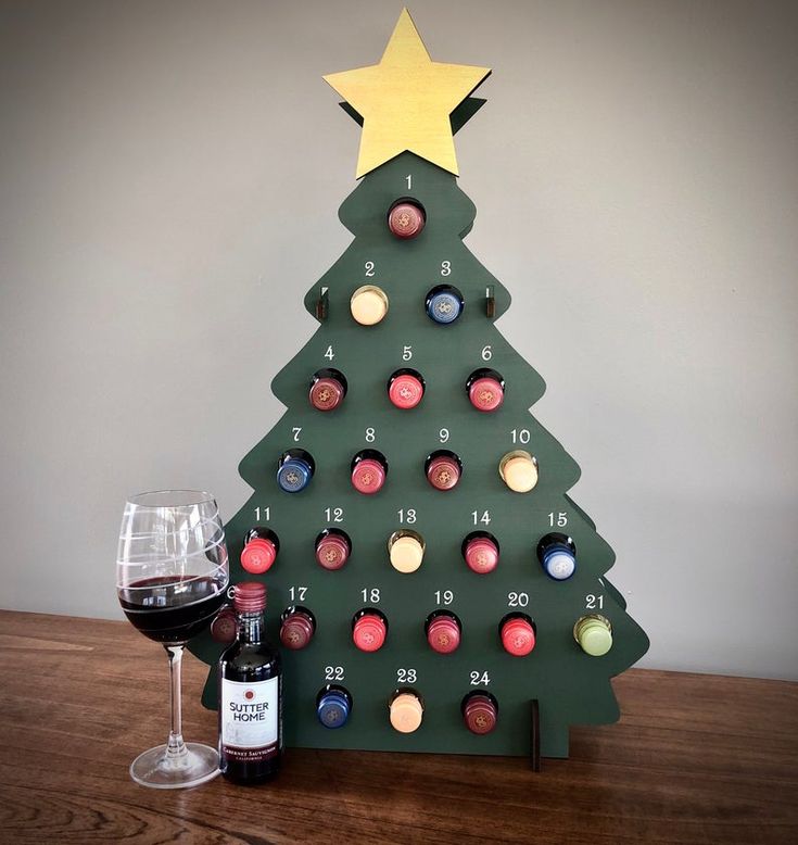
How far is the gold star tree topper @ <406, 100> from me, looking through this camera, in mm?

1083 mm from the camera.

Estimate the distance between the camera and the wine glass @ <173, 607>. [mm]

I'd estimate 1004 mm.

1600 mm: is the wine glass base @ <176, 767> farther than that from the camera? Answer yes or no.

no

Kindly provide the distance between the wine glass @ <173, 607> and the wine bottle with label @ <251, 694>. [mm]

Around 104 mm, point to point.

